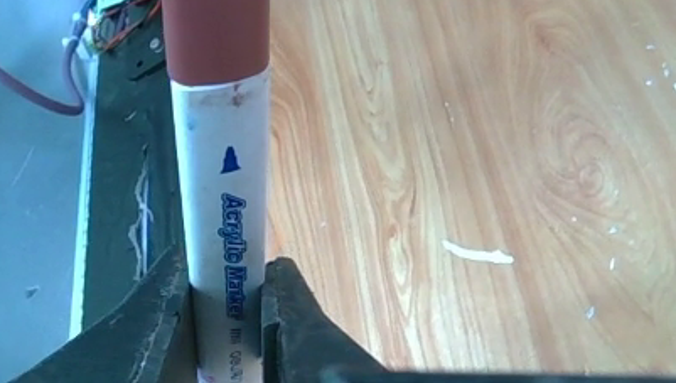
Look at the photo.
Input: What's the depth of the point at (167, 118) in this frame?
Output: 48.0 cm
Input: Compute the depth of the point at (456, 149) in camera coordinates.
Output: 35.5 cm
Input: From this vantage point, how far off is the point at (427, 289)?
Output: 33.1 cm
